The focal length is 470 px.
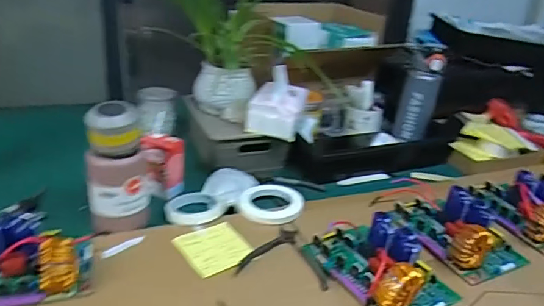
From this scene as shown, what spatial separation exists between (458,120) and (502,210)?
0.35 m

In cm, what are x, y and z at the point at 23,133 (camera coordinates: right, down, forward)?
(-54.0, -4.3, 102.4)

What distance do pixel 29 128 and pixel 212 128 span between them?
0.44 m

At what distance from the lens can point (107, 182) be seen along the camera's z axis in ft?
2.34

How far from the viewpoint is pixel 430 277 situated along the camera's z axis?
67.4 centimetres

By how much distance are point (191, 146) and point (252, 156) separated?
17.2cm

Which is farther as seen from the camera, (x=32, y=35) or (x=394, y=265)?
(x=32, y=35)

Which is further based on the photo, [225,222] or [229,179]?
[229,179]

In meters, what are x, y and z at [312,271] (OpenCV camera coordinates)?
(0.059, 0.171, 0.681)

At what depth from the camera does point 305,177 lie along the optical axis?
0.93 m

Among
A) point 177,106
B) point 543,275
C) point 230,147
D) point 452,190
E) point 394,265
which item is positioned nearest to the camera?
point 394,265

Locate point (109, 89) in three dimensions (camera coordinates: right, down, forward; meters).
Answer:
(-0.434, -0.170, 1.258)

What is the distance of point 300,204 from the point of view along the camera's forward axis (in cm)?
82.4

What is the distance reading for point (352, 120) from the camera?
109.9 centimetres

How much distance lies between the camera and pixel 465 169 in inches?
39.99

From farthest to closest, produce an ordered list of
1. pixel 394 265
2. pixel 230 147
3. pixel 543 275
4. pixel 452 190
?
pixel 230 147, pixel 452 190, pixel 543 275, pixel 394 265

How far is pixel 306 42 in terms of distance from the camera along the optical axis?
3.910 feet

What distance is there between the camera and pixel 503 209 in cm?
84.8

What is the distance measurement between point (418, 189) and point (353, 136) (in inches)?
11.06

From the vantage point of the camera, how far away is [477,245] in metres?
0.69

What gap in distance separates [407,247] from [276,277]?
19.1 cm

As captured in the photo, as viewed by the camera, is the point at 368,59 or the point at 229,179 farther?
the point at 368,59

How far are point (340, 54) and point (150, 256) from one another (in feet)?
2.47
